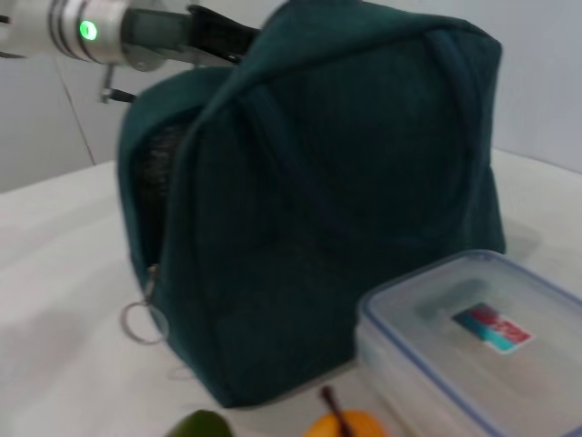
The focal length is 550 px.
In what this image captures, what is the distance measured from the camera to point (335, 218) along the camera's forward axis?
1.018ft

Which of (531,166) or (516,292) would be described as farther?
(531,166)

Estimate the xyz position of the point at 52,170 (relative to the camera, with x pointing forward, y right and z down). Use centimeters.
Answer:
(128.9, -56.8, -11.5)

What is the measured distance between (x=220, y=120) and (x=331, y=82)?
63 mm

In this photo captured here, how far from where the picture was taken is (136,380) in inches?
15.16

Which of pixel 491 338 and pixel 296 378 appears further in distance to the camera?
pixel 296 378

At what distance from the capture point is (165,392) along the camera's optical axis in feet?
1.212

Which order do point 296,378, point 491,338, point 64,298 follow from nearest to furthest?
1. point 491,338
2. point 296,378
3. point 64,298

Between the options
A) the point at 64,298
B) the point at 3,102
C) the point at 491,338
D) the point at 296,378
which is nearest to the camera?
the point at 491,338

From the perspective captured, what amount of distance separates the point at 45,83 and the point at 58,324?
906 mm

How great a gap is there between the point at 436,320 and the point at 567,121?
304 millimetres

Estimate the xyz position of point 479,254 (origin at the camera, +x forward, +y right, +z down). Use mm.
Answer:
(335, 111, 21)

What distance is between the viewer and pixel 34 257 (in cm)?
58.4

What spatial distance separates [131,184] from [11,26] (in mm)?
306

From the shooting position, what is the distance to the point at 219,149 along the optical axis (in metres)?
0.272

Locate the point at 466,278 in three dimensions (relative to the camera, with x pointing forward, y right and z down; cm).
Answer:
(32.2, 9.8, 3.4)

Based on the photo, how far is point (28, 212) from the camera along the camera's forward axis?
0.699m

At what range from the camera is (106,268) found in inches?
21.19

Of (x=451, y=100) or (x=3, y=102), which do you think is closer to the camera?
(x=451, y=100)

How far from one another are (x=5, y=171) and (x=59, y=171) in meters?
0.110

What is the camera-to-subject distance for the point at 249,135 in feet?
0.907

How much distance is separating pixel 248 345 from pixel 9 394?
7.64 inches

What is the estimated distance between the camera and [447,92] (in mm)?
314
